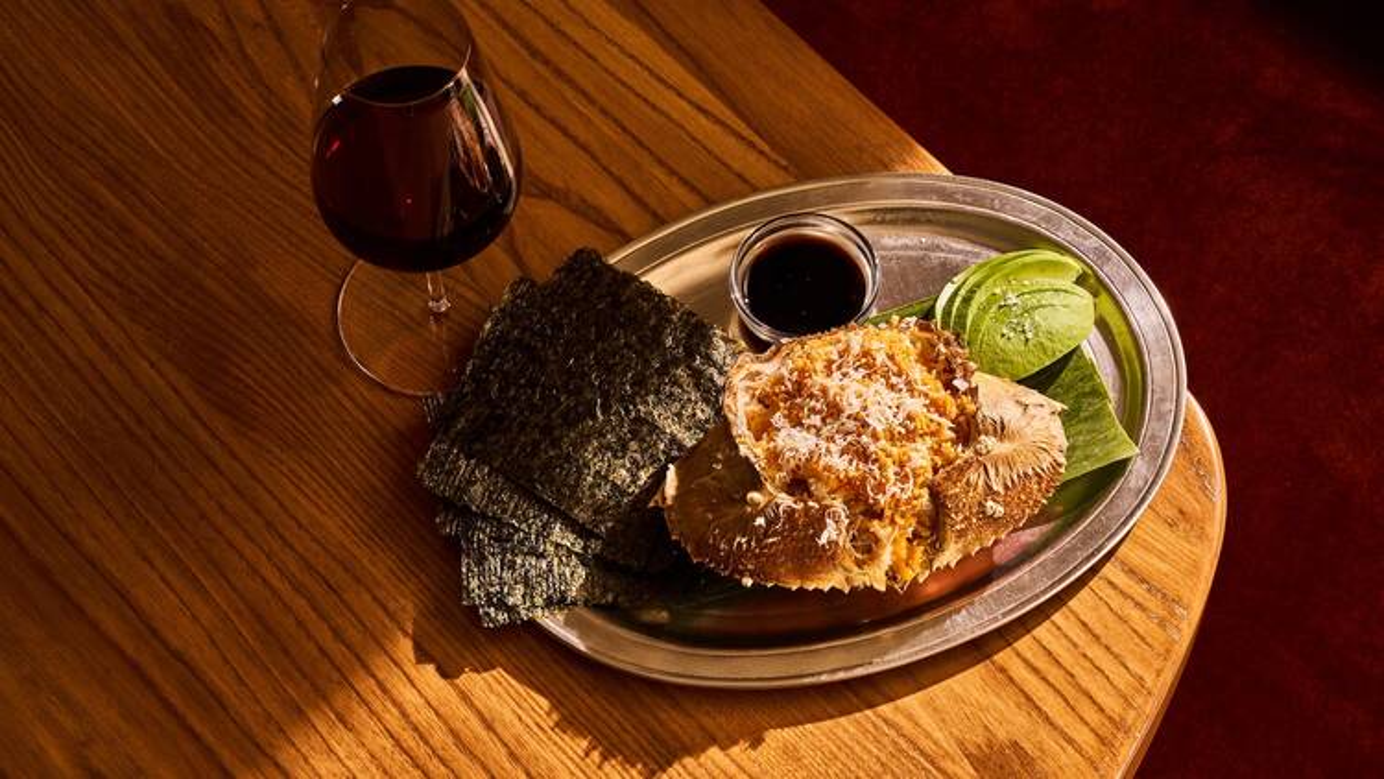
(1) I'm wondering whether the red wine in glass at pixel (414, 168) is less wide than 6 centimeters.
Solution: no
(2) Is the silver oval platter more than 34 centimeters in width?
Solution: no
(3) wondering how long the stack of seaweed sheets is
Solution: roughly 16.8 centimeters
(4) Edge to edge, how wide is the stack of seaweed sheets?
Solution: roughly 10.1 centimeters
